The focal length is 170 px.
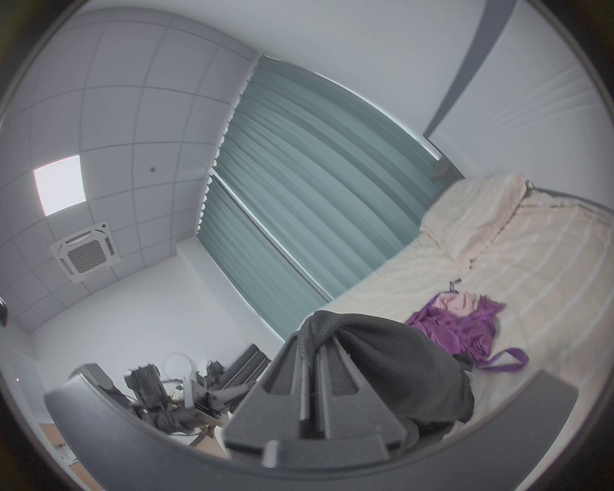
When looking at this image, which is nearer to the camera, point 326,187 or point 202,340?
point 326,187

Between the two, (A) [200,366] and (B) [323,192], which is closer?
(B) [323,192]

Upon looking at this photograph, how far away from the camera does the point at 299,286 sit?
2178 millimetres

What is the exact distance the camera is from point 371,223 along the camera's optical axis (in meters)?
1.498

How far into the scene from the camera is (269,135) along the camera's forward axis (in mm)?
1643

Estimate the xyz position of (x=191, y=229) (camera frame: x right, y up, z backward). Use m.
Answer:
(-2.307, 0.339, -2.900)

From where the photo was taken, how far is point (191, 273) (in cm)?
280.8

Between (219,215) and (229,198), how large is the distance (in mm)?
419

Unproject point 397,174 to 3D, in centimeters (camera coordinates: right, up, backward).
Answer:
(78.7, 61.4, -124.6)

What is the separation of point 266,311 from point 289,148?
2.524 metres

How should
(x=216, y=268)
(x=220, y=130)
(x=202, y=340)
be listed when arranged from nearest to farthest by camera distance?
(x=220, y=130), (x=202, y=340), (x=216, y=268)

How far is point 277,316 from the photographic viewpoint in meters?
2.665

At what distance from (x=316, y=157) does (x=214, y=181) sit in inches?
68.82

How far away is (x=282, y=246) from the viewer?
6.816ft

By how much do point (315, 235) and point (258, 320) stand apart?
205.0 cm

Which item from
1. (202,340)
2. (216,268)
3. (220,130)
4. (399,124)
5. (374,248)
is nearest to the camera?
(399,124)

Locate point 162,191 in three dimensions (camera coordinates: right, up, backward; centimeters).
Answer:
(-203.2, 76.8, -181.6)

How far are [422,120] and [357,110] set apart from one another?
721mm

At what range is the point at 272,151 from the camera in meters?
1.697

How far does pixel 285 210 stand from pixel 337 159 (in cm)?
79.9

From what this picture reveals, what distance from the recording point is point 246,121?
5.566 ft

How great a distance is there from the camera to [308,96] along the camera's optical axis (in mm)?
1302
